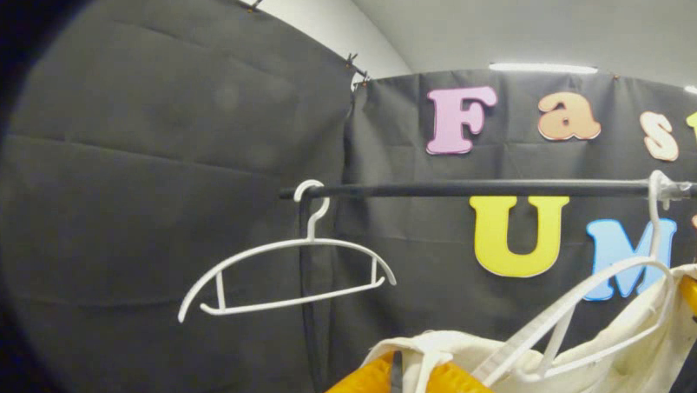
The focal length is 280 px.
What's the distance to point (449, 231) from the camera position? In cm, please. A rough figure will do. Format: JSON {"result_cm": 88}
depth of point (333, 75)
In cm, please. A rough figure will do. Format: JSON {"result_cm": 120}
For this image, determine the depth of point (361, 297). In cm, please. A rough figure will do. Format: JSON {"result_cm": 100}
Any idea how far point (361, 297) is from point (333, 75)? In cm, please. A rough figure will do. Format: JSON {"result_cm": 111}
